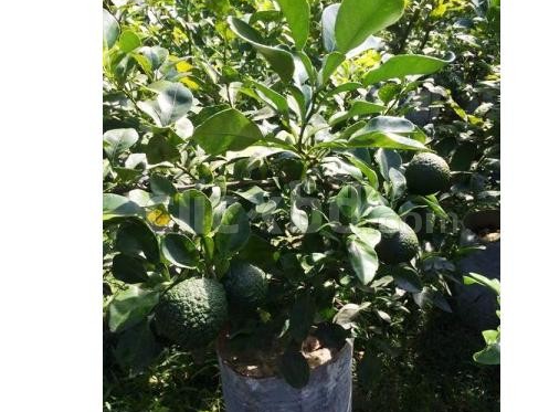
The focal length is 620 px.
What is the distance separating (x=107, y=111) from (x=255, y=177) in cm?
31

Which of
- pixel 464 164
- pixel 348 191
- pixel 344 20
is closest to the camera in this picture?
pixel 344 20

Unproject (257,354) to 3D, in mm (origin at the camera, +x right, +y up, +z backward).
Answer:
(-41, -370, -1552)

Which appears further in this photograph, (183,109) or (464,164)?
(464,164)

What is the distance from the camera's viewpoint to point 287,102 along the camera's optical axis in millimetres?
963

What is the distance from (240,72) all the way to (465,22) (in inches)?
24.4

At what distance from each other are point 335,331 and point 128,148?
23.9 inches

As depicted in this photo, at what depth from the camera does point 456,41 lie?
6.13ft

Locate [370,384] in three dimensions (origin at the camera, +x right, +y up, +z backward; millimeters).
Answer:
(246, -459, -1577)

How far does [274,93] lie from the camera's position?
90 cm

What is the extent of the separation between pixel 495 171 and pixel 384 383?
0.87 m

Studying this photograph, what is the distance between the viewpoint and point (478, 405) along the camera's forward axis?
1.99 meters

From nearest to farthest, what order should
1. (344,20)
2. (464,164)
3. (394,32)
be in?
(344,20) → (464,164) → (394,32)

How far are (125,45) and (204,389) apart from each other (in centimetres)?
133

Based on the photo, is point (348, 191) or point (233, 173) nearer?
point (348, 191)

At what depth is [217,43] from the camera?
211cm

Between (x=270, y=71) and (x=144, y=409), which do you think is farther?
(x=144, y=409)

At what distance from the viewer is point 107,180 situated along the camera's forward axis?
112 centimetres

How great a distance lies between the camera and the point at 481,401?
200 cm

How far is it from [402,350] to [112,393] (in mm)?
1017

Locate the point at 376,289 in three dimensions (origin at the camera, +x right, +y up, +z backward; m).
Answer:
(0.22, -0.18, -1.34)

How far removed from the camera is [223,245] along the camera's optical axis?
3.30ft

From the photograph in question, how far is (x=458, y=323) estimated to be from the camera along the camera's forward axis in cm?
235
